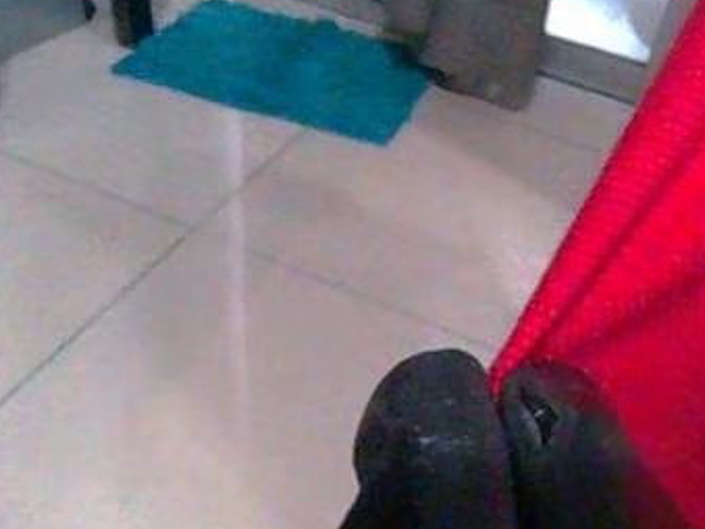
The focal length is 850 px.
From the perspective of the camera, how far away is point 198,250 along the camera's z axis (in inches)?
43.20

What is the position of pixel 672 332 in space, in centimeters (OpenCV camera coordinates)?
(3.8, 0.8, 9.8)

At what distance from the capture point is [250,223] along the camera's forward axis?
1.143 metres

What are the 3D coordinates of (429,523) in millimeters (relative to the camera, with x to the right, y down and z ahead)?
(6, 20, 62)

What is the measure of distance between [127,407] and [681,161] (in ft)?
2.958

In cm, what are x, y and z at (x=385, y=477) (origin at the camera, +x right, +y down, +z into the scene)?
(0.3, 1.8, 6.9)

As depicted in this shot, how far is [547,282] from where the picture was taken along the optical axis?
91 millimetres

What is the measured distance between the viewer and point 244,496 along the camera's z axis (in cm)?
86.3

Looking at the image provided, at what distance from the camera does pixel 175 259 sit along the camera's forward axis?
1.085m

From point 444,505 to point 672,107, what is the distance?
4.7 centimetres

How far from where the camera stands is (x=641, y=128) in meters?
0.085

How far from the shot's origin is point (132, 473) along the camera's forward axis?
877mm

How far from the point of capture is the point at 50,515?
84.4 centimetres

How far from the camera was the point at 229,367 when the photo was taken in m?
0.970
